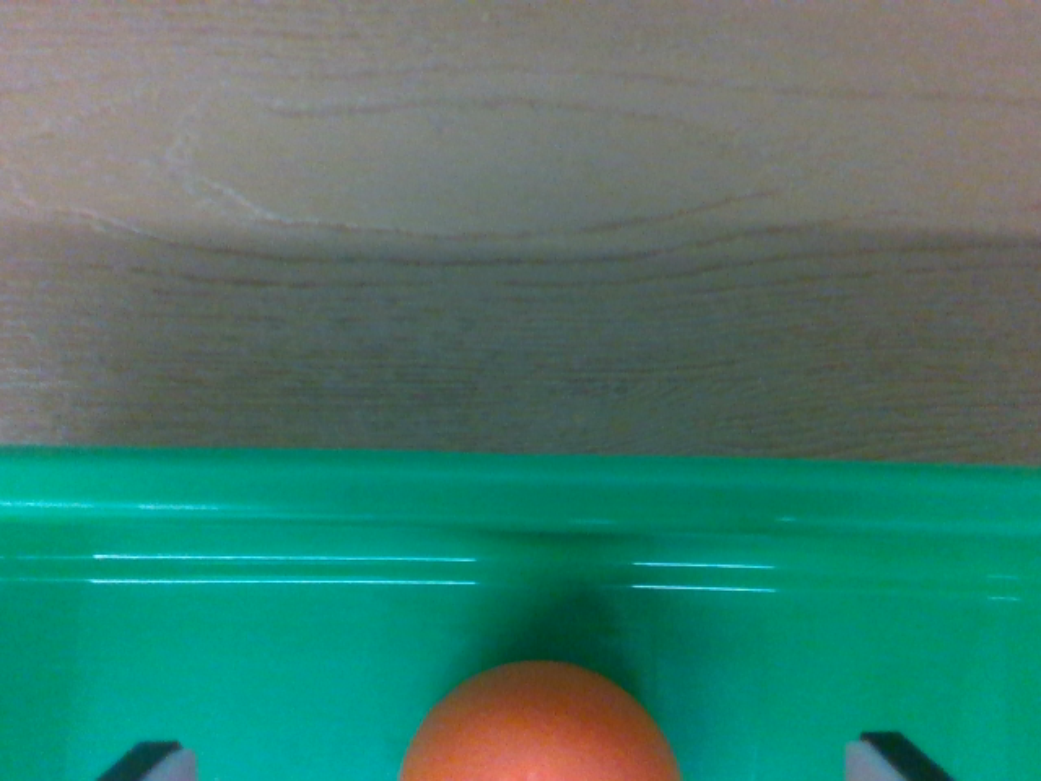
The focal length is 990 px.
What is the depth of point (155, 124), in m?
0.311
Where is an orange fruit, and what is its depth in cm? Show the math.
Position in the image: (540, 729)
Edge pixels: (425, 720), (653, 720)
Size in the image = 653 - 425 = 228 px
Actual size ≈ 5.6 cm
Depth = focal length * actual size / size in the image = 990 * 5.6 / 228 = 24.3 cm
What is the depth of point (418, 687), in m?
0.291
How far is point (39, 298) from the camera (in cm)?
30.8
